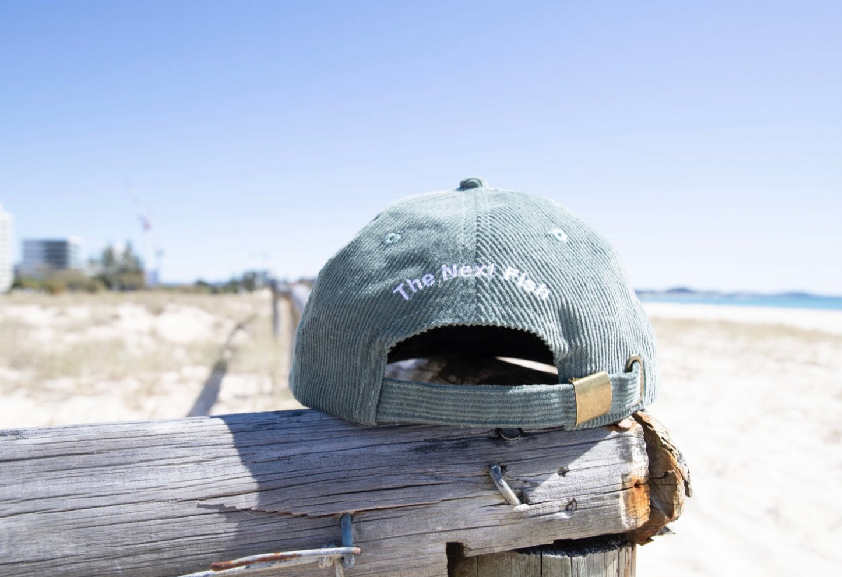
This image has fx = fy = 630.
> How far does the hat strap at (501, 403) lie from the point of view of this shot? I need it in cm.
The depth of the hat strap at (501, 403) is 30.2 centimetres.
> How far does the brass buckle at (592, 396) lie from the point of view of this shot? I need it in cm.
The depth of the brass buckle at (592, 396) is 30.9 centimetres.
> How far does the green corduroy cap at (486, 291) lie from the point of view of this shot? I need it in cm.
The depth of the green corduroy cap at (486, 291) is 30.5 centimetres.
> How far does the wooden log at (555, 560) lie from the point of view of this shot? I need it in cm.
The depth of the wooden log at (555, 560) is 30.7 centimetres.
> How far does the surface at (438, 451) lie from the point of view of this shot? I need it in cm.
The depth of the surface at (438, 451) is 31.1 centimetres.
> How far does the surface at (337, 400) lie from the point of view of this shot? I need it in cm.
The depth of the surface at (337, 400) is 32.1 centimetres.
